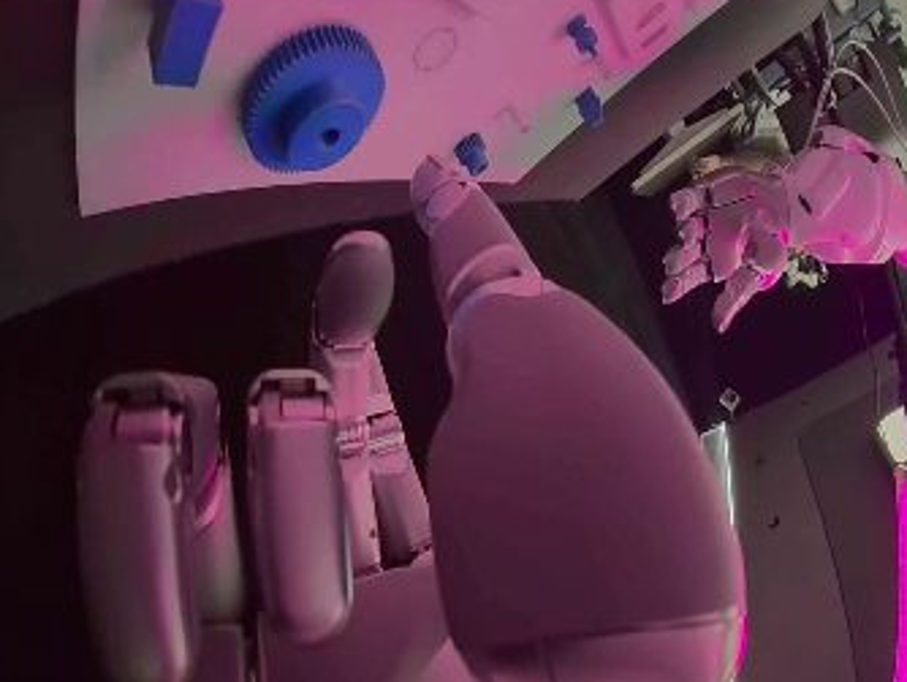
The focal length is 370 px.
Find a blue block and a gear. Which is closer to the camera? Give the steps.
Blue block: pixel (186, 9), depth ≈ 5.6 cm
Gear: pixel (313, 99), depth ≈ 11.7 cm
Depths: 5.6 < 11.7
Answer: blue block
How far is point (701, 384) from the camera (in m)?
2.344
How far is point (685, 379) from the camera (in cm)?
237.0
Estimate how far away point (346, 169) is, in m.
0.201
